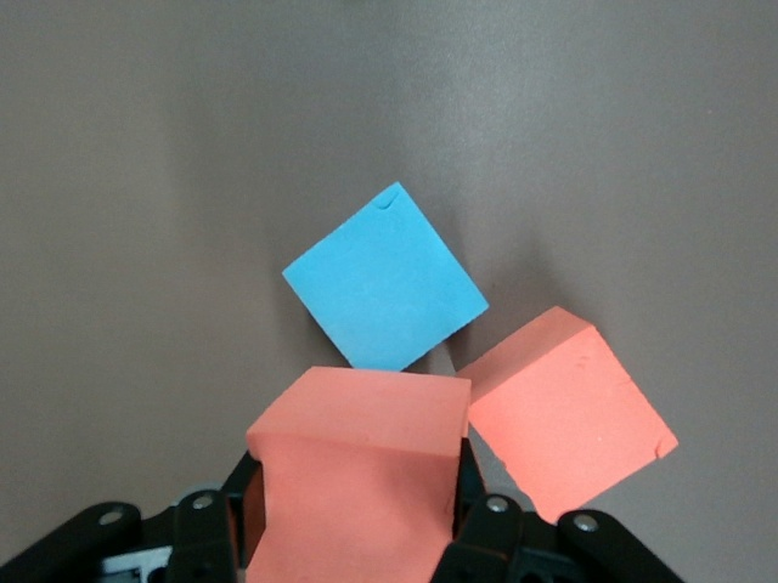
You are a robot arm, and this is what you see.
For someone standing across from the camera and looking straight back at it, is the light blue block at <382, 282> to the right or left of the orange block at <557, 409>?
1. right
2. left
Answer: 1
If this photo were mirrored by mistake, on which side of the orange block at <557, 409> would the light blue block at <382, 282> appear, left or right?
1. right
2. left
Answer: 1
